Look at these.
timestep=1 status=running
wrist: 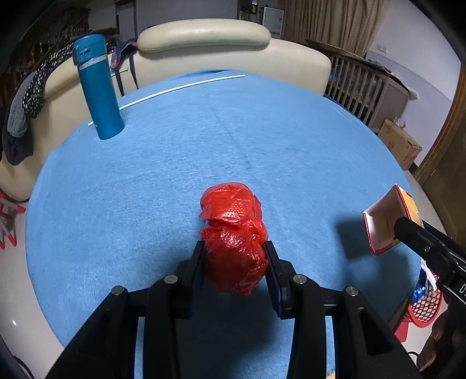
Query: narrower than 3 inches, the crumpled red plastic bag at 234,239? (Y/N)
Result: Y
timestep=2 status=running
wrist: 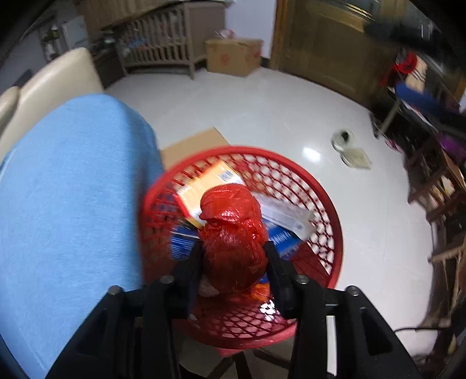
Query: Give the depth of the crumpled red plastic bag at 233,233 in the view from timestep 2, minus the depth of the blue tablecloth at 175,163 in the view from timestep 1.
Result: -5.4 inches
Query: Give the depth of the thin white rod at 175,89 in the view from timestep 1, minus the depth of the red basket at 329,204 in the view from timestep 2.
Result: 9.5 inches
